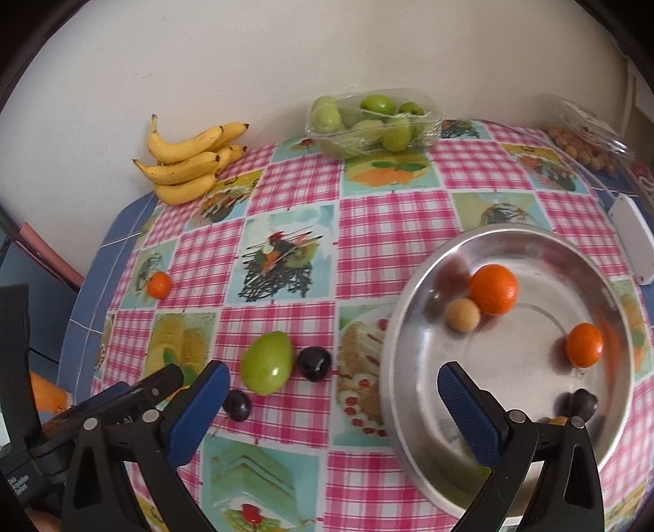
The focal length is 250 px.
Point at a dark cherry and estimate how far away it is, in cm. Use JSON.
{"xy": [314, 361], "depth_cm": 17.7}
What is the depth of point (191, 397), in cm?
7.7
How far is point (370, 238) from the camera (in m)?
0.24
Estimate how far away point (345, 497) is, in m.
0.14
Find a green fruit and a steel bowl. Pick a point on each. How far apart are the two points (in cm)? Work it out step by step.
Green fruit: pixel (266, 364), depth ≈ 17.1 cm
Steel bowl: pixel (514, 357), depth ≈ 15.4 cm
Difference in the image plane ≈ 19.1 cm
Depth difference = 17.1 - 15.4 = 1.7 cm
Total distance = √(difference in the image plane² + depth difference²) = √(19.1² + 1.7²) = 19.2 cm
